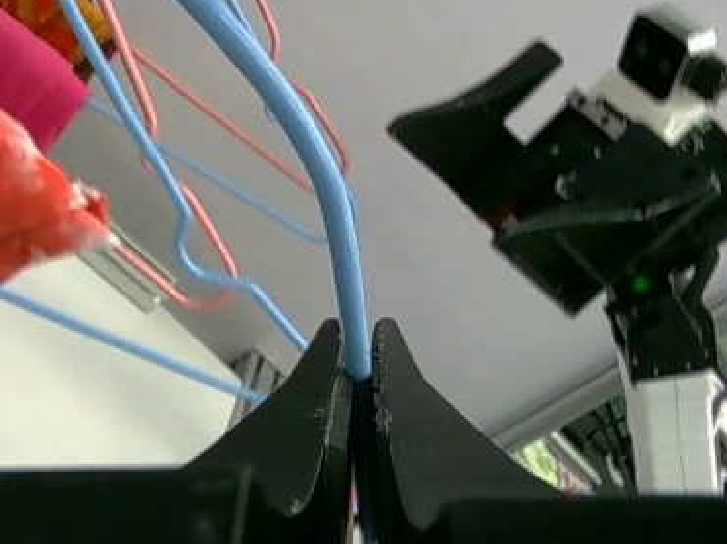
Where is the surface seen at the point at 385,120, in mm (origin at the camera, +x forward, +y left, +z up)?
(770, -22, 154)

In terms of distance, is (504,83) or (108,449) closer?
(504,83)

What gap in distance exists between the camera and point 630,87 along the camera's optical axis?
436 millimetres

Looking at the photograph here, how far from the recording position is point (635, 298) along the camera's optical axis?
0.501m

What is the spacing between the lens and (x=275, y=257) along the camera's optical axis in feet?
2.871

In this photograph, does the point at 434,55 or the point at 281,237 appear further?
the point at 281,237

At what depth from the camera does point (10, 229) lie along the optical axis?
323 mm

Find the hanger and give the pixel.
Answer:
(345, 284)

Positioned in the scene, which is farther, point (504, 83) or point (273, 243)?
point (273, 243)

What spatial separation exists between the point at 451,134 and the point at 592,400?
58.2 centimetres

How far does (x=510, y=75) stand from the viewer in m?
0.441

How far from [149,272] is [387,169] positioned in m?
0.271

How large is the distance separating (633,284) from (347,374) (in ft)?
1.404

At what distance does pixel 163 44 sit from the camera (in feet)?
2.442

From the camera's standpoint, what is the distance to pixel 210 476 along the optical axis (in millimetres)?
35

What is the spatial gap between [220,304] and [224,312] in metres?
0.017

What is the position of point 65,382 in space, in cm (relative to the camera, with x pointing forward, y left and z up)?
(68.2, 26.6, -9.9)

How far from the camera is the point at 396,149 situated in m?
0.786
